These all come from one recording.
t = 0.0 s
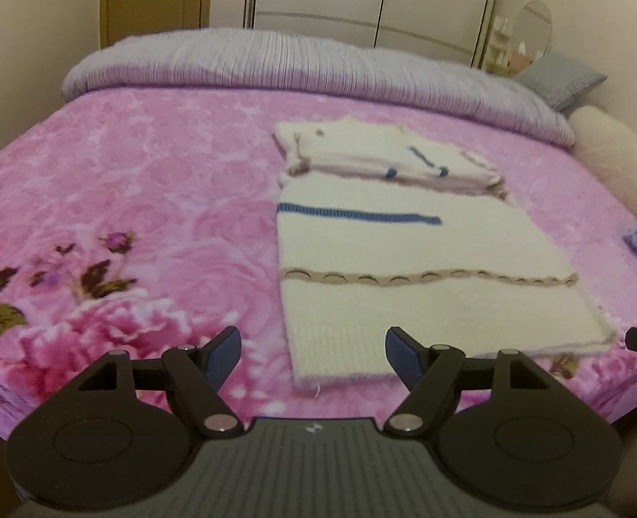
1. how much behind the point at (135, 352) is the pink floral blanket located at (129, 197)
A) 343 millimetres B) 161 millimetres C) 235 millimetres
B
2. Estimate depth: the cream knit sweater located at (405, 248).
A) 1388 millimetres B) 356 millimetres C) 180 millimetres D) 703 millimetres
B
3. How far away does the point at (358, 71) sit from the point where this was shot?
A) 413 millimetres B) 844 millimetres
B
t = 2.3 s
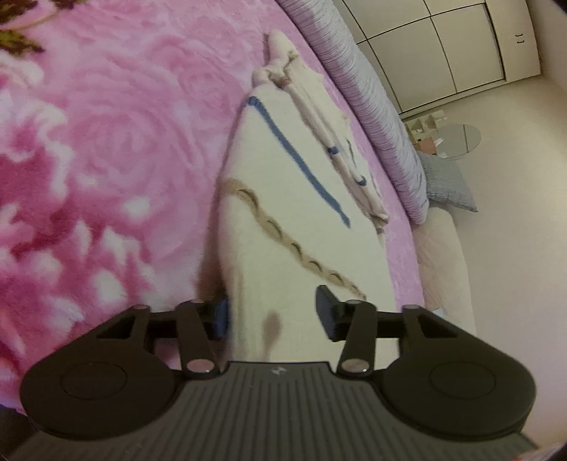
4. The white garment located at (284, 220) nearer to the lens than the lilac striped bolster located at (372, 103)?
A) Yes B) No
A
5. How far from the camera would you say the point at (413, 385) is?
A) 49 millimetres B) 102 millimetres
A
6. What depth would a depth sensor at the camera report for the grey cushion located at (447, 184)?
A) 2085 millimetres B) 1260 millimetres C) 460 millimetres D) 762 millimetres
B
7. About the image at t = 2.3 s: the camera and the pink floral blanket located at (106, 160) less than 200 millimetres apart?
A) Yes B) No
A
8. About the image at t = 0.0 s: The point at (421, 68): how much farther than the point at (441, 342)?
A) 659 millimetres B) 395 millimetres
A
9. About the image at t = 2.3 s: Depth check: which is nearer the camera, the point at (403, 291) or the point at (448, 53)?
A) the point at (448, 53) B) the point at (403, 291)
B
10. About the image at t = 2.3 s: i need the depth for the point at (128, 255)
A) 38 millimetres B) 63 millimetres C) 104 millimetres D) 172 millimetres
C
